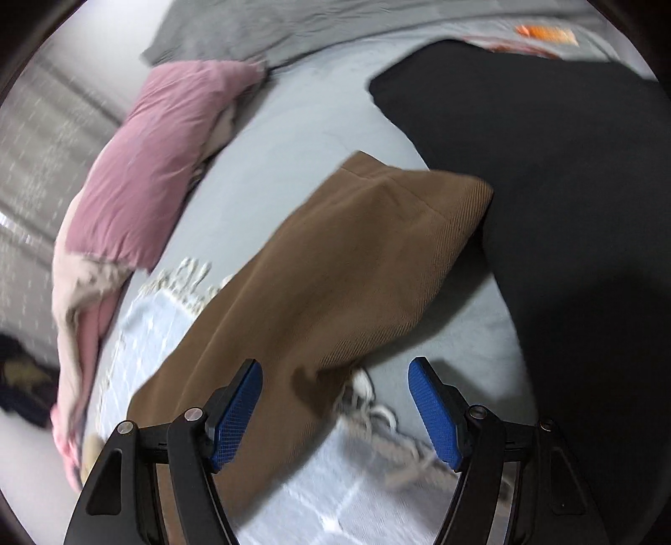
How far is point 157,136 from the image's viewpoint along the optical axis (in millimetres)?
371

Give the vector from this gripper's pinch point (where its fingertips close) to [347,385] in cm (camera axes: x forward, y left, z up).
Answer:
(1.3, -0.5, -1.7)

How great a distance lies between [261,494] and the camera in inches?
5.48

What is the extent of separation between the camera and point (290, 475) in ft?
0.45

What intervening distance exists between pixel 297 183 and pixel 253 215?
64mm

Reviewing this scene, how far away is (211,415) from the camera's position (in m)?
0.07

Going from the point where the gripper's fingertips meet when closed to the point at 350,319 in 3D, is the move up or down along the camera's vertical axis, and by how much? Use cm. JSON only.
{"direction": "up", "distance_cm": 2.3}

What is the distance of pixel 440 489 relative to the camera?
9.3 centimetres

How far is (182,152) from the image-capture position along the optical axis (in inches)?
15.79

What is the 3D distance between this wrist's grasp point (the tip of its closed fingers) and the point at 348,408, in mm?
30

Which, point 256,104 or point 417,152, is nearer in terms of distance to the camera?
point 417,152

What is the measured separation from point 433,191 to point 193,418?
14.5 centimetres

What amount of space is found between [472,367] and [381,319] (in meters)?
0.05

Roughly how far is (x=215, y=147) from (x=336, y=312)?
0.55 metres

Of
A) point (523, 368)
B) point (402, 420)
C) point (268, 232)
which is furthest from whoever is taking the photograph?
point (268, 232)

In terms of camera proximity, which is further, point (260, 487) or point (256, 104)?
point (256, 104)

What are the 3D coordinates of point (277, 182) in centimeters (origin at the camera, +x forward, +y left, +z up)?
(27.7, 7.0, 12.9)

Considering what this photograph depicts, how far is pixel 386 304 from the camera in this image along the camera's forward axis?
0.412ft

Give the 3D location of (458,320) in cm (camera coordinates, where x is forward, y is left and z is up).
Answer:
(12.7, -6.5, -1.4)

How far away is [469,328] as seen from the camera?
0.403ft

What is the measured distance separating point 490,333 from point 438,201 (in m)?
0.07

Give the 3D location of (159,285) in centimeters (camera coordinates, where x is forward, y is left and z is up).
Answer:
(32.6, 27.0, 1.2)

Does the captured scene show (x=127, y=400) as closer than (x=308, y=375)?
No

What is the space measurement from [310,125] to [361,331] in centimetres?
31.6

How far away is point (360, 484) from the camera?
4.52 inches

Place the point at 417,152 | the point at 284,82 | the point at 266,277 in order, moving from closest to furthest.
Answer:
the point at 266,277, the point at 417,152, the point at 284,82

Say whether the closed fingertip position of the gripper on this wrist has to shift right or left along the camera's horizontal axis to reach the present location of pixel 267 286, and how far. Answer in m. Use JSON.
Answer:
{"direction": "left", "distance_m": 0.041}
